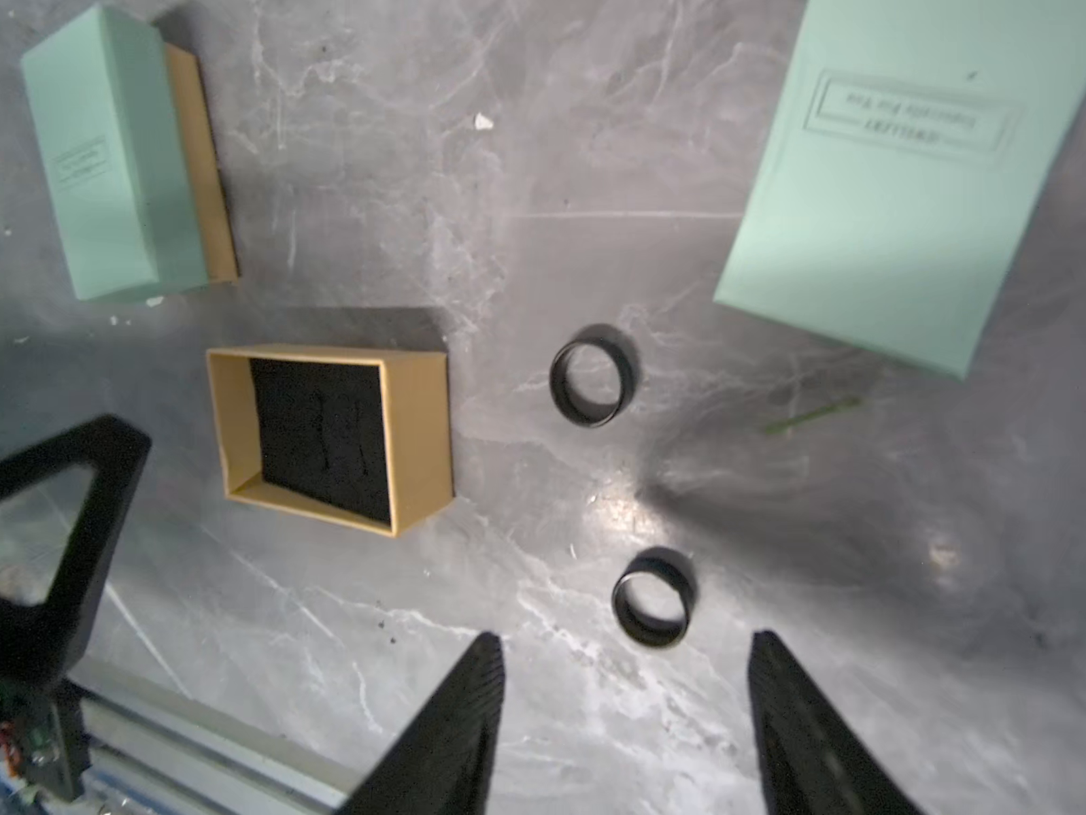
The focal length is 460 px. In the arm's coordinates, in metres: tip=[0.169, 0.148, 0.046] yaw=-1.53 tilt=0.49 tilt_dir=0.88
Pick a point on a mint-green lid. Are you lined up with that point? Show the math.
Mint-green lid: pixel (914, 177)
Spot straight below the gripper: (661, 574)
Gap right in the picture ~ 0.051 m
Gap up in the picture ~ 0.090 m
Picture right, in the arm's axes = (cos(yaw), sin(yaw)) = (cos(-1.53), sin(-1.53)) = (0.041, -0.999)
Picture up, in the arm's axes = (-sin(yaw), cos(yaw)) = (0.999, 0.041)
Move = gap right * picture right + gap up * picture up = 0.051 * (0.041, -0.999) + 0.090 * (0.999, 0.041) = (0.092, -0.047) m
Target = tip + move = (0.169, 0.148) + (0.092, -0.047) = (0.261, 0.101) m
Length of the move = sqrt(0.092**2 + (-0.047)**2) = 0.103 m
Lined up (within 0.02 m)? 0.103 >= 0.02, so no
